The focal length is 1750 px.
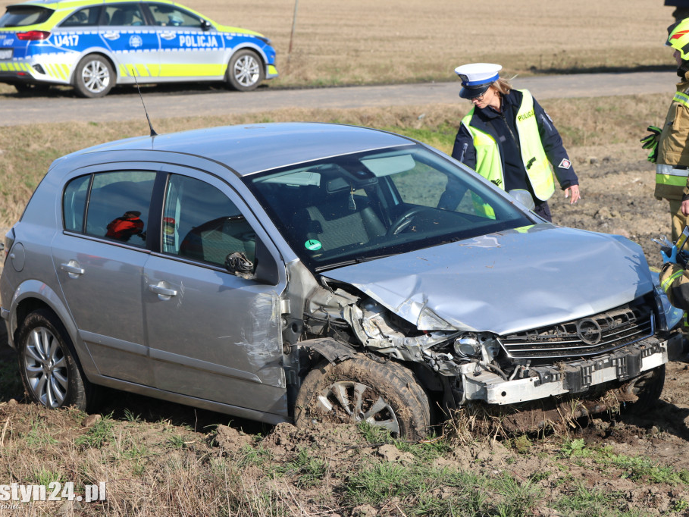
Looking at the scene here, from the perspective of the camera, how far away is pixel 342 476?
25.6 ft

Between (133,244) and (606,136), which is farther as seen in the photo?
(606,136)

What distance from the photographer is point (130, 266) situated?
32.5 feet

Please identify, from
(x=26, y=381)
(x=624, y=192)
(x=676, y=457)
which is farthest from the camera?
(x=624, y=192)

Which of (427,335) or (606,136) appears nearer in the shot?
(427,335)

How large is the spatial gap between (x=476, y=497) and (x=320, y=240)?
94.0 inches

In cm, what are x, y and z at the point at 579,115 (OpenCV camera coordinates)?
(421, -256, 3133)

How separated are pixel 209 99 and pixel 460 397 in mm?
25332

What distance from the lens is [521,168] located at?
12856 mm

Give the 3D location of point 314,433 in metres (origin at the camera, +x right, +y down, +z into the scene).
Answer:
(-0.15, 0.85, 8.49)

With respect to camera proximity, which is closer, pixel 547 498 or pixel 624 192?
pixel 547 498

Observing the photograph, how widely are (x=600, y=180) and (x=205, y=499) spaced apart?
1662 cm

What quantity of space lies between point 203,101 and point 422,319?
24.4m

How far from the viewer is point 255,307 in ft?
29.0

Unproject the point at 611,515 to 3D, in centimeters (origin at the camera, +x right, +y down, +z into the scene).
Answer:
(105, 102, 690)

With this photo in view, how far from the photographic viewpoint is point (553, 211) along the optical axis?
20.6m

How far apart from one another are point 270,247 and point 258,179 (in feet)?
2.39

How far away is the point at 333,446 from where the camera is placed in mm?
8242

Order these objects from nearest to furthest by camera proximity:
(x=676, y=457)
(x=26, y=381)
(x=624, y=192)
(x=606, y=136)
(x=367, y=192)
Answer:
(x=676, y=457)
(x=367, y=192)
(x=26, y=381)
(x=624, y=192)
(x=606, y=136)

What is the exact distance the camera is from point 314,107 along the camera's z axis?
3060 cm

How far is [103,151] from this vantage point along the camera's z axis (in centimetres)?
1131

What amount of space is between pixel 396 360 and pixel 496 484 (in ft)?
3.90

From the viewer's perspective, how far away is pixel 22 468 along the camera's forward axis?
8.94 m
